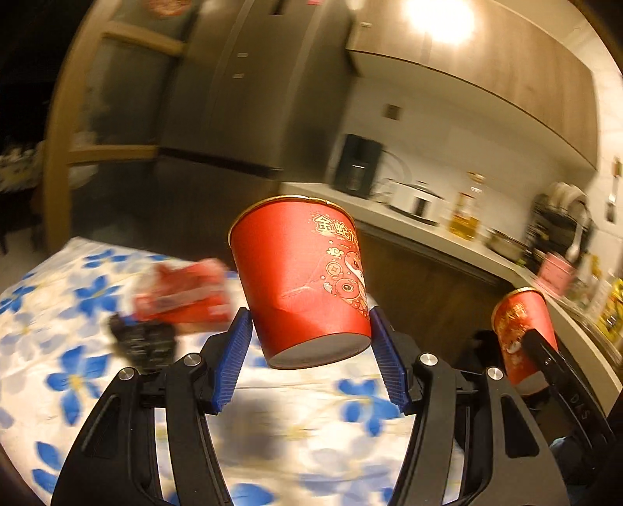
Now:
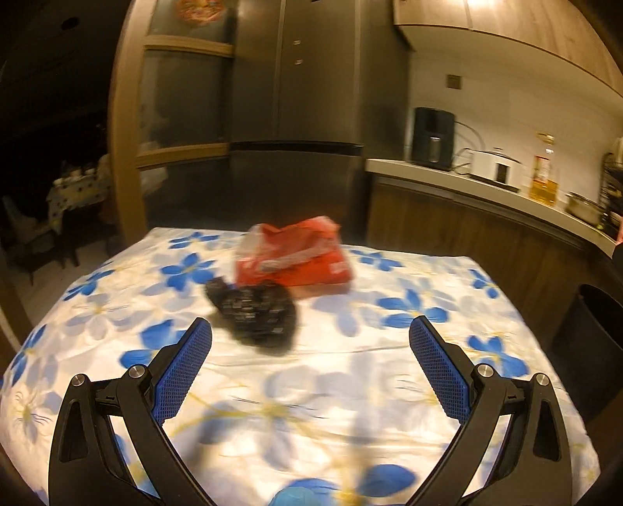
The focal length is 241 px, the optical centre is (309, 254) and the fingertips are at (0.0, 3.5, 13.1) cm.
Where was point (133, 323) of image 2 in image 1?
[53, 346]
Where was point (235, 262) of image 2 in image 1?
[133, 298]
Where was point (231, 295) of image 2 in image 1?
[128, 330]
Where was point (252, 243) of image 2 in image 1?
[148, 281]
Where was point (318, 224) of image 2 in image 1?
[205, 269]
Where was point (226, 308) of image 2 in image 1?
[123, 344]
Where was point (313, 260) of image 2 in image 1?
[197, 302]
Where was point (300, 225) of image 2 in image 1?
[189, 268]
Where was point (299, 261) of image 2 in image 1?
[185, 303]
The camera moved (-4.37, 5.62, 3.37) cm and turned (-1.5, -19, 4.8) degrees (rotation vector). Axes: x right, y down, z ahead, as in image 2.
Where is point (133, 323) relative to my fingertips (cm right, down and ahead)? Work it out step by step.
Match in image 1: (53, 346)
Lens distortion: too large to triangulate
Depth by eye ≈ 21.3 cm
Right of the camera ≈ -20.2 cm
Down from the camera ≈ 7.8 cm
Offset = (right, down, depth) − fingertips = (-20.2, 7.8, 21.3) − (0.0, 3.5, 13.1) = (-20.2, 4.3, 8.2) cm
Would closing now pinch that exact spot? no
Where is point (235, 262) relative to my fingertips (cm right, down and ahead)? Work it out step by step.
Match in image 1: (133, 298)
Lens distortion: too large to triangulate
Depth by eye ≈ 28.5 cm
Right of the camera ≈ -9.0 cm
Down from the camera ≈ 1.0 cm
Offset = (right, down, depth) − fingertips = (-9.0, 1.0, 28.5) − (0.0, 3.5, 13.1) = (-9.0, -2.5, 15.4) cm
Would closing now pinch that exact spot? no
